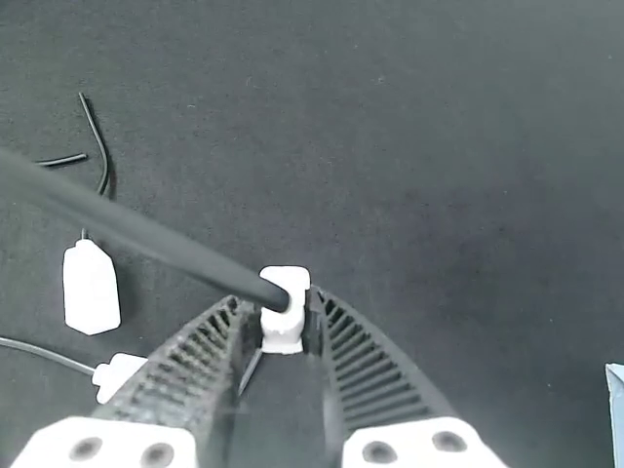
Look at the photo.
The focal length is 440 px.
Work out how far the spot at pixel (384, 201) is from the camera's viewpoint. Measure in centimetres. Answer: Roughly 29.5 centimetres
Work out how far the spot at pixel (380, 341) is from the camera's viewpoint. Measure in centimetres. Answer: Roughly 10.1 centimetres
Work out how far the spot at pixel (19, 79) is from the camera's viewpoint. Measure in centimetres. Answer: Roughly 33.2 centimetres
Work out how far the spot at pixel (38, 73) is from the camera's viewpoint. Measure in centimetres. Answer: Roughly 33.3 centimetres
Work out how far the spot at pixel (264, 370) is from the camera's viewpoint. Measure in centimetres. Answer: Roughly 26.0 centimetres
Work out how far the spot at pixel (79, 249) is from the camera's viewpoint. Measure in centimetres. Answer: Roughly 26.1 centimetres
